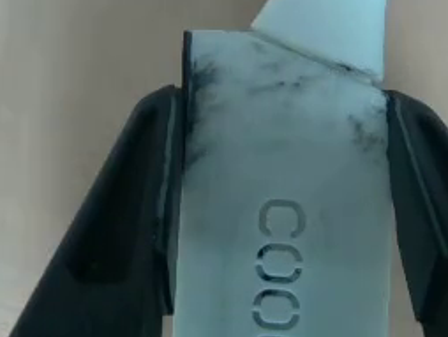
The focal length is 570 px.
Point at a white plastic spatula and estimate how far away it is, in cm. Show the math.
Location: (284, 233)
Edges: (189, 111), (384, 119)
Span in the image = √((384 − 189)² + (119 − 111)²) = 195 px
Actual span ≈ 4.4 cm
Distance from the camera = focal length × actual span ÷ span in the image = 570 × 4.4 ÷ 195 = 12.9 cm
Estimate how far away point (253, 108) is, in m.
0.128
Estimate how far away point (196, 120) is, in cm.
12.8
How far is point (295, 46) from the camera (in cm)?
13.2
